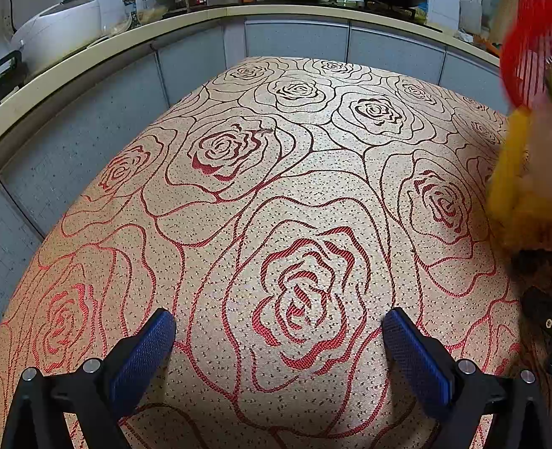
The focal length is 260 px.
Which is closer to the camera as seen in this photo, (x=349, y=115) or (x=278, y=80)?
(x=349, y=115)

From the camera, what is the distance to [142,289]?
122mm

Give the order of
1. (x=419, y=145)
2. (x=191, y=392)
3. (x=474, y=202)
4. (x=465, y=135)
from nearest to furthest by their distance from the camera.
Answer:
(x=191, y=392) < (x=474, y=202) < (x=419, y=145) < (x=465, y=135)

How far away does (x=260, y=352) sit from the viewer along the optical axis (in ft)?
0.34

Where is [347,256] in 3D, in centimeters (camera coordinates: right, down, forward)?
(3.8, 1.7, 13.4)

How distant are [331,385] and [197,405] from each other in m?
0.06

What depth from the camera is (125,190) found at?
6.88 inches

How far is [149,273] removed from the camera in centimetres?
12.8

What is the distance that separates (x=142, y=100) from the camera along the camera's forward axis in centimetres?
44.9

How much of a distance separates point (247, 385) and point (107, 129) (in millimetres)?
469

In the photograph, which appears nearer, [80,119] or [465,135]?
[465,135]

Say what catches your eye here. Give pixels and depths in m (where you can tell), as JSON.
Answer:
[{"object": "rice cooker", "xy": [54, 30]}, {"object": "basket", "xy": [546, 33]}, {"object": "rose-pattern table", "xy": [277, 197], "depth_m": 0.164}, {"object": "kitchen counter", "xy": [67, 72]}]

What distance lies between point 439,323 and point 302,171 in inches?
5.19

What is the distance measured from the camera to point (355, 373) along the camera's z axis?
0.308 ft

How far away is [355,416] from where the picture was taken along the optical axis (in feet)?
0.27

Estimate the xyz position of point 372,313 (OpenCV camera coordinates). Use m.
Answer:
(0.046, 0.042, 0.112)

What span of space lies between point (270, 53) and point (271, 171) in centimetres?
85.0

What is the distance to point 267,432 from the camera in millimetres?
79
